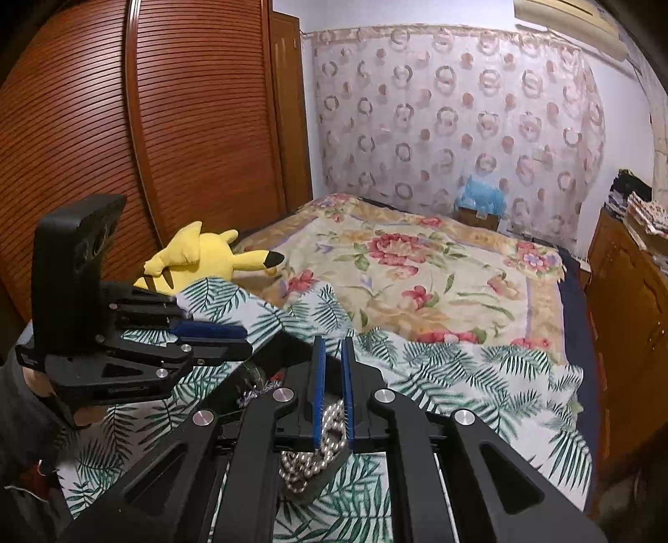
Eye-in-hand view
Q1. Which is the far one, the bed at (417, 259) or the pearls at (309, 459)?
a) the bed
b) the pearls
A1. a)

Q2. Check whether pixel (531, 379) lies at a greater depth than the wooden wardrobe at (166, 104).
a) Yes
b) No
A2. b)

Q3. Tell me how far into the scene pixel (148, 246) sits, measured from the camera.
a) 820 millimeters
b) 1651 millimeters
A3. a)

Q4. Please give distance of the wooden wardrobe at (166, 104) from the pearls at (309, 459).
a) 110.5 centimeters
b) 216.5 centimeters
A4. a)

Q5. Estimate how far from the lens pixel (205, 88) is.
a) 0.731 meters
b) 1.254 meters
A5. a)

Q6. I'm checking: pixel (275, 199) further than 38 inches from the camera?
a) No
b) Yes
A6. b)

